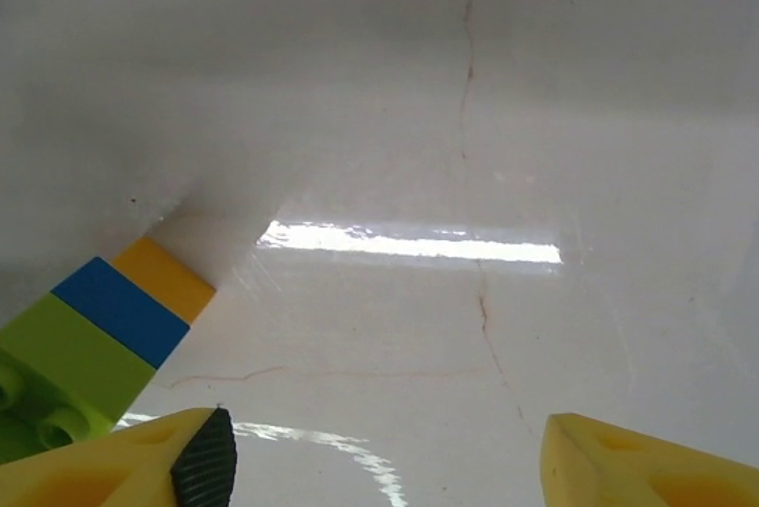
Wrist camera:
Straight-line distance, the blue brick @ column 96, row 291 to the small square lime lego brick @ column 63, row 363: 26 millimeters.
Measured end to end, the blue brick @ column 96, row 291 is approximately 36 millimeters.
In camera coordinates, the small square lime lego brick @ column 63, row 363 has a depth of 142 millimeters.
